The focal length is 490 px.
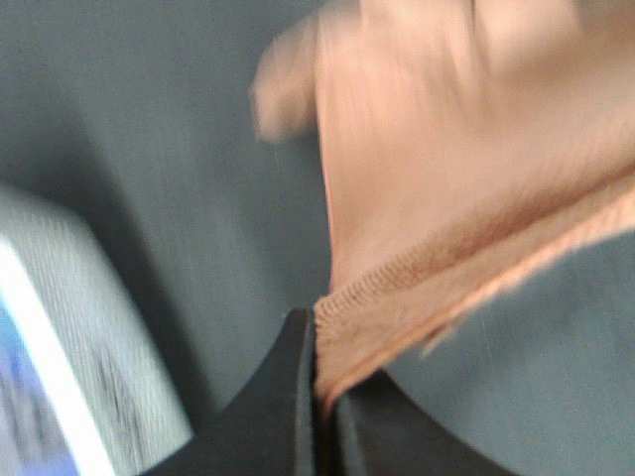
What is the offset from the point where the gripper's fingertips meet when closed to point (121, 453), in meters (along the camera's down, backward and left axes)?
(0.093, -0.140, 0.102)

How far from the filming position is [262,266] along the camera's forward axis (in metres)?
0.420

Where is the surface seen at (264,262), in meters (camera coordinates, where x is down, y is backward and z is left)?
(0.040, -0.421, 0.044)

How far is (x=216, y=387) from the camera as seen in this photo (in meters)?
0.406

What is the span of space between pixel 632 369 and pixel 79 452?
39.0 cm

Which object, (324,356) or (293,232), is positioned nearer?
(324,356)

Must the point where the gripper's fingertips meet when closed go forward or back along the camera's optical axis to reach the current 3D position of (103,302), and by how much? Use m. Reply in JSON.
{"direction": "forward", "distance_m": 0.228}

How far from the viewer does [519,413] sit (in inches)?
15.21

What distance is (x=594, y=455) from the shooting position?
378 mm

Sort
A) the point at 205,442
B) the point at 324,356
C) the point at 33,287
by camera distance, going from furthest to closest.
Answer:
the point at 33,287 > the point at 324,356 > the point at 205,442

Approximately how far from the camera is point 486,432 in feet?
1.265

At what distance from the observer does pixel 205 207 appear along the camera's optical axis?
433 millimetres

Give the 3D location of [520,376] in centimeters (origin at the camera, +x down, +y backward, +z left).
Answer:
(12.7, -39.1, -16.2)

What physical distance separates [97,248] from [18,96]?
177 mm

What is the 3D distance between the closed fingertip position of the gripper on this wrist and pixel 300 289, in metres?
0.296

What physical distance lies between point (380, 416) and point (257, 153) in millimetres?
381

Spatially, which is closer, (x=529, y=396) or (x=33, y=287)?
(x=33, y=287)

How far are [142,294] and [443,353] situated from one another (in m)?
0.256

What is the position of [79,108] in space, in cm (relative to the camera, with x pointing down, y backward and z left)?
(-10.0, -45.7, 21.8)

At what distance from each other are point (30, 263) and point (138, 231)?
157mm

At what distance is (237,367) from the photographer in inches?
16.04

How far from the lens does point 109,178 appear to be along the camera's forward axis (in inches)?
17.44

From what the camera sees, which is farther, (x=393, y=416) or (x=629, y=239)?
(x=629, y=239)

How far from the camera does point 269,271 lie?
1.376 feet

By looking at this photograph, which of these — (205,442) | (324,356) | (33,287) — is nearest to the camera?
(205,442)

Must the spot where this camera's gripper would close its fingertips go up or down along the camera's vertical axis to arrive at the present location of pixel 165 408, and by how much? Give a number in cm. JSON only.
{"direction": "down", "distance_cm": 10.6}

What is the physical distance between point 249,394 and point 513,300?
366mm
